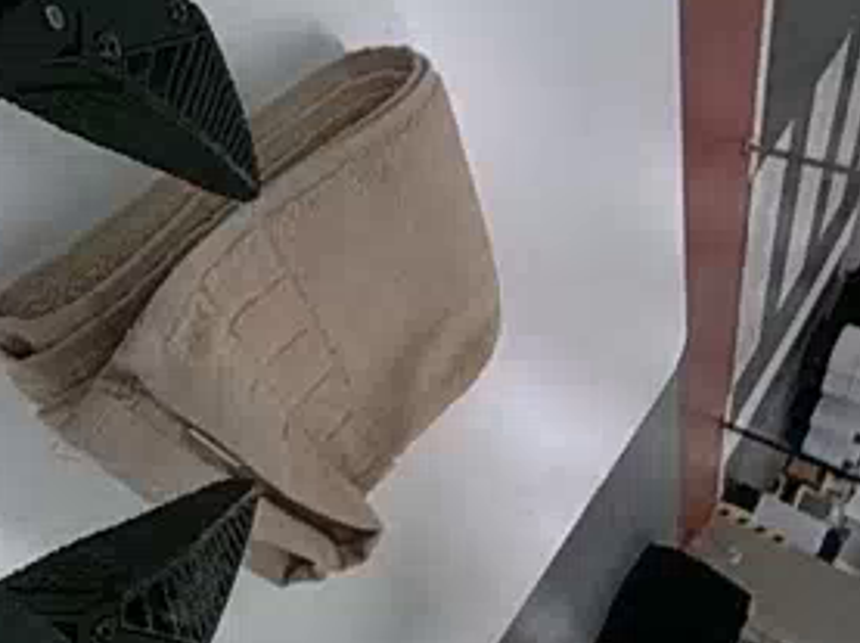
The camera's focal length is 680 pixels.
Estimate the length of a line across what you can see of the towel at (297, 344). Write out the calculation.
True size ≈ 20.4 cm
Opposite edges: (113, 474), (479, 218)
Apparent size = sqrt((479 - 113)^2 + (474 - 218)^2) = 447 px
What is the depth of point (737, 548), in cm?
484.6
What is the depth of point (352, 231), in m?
0.293
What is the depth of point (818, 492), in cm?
647.1
